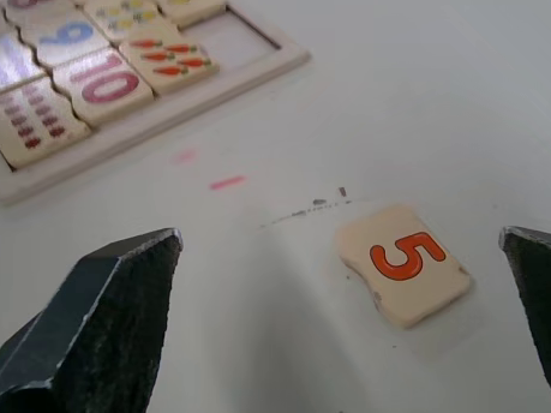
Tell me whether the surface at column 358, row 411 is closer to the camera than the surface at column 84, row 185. Yes.
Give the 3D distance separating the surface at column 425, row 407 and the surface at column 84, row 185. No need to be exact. 12 cm.
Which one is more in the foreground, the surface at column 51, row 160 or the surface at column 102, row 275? The surface at column 102, row 275.
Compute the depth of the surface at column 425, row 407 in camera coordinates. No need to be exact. 11 cm.
